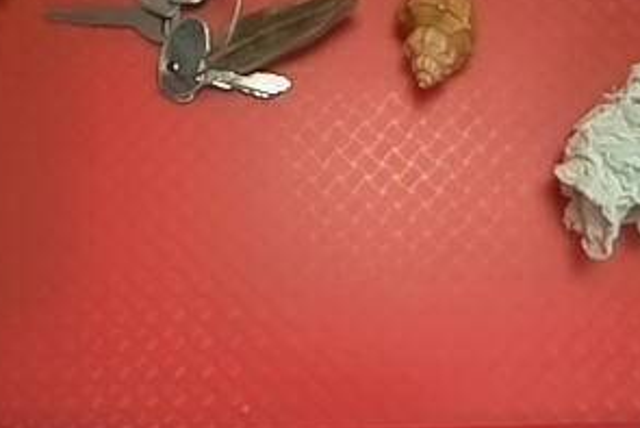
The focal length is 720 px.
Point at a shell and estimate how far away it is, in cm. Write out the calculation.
Pixel: (439, 7)
Edges: (401, 6), (470, 2)
Span in pixels = √((470 - 401)² + (6 - 2)²) = 69 px
Physical span ≈ 2.7 cm
Depth = focal length × physical span / span in pixels = 720 × 2.7 / 69 = 28.2 cm
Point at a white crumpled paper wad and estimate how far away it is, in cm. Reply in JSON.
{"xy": [625, 155], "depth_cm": 27.4}
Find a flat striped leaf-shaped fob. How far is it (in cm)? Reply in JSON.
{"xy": [278, 24], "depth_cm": 29.6}
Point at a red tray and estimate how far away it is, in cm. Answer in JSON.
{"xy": [376, 372], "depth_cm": 29.1}
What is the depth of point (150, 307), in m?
0.291
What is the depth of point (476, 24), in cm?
28.9
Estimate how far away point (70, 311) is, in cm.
28.9
